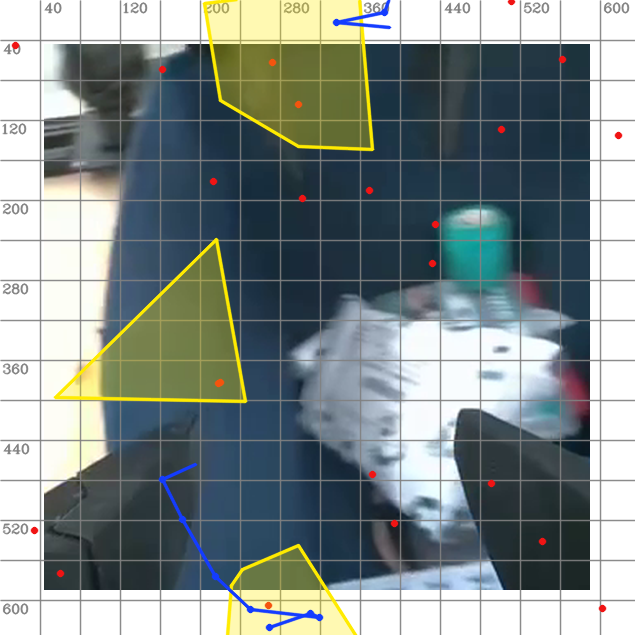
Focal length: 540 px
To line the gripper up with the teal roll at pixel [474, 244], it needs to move six inches right.
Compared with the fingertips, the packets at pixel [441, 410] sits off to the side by three inches right.
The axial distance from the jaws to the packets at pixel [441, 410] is seven inches.
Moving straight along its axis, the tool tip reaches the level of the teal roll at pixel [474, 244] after thirteen inches.
